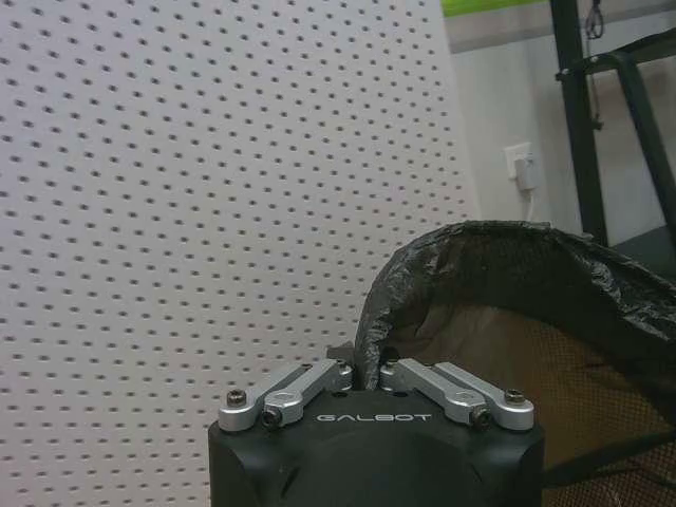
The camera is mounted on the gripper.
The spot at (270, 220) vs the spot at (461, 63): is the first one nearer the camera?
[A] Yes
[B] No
[A]
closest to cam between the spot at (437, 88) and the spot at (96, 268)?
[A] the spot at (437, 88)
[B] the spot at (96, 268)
[B]
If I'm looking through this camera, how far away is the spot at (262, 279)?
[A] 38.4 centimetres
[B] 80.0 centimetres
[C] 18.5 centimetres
[A]
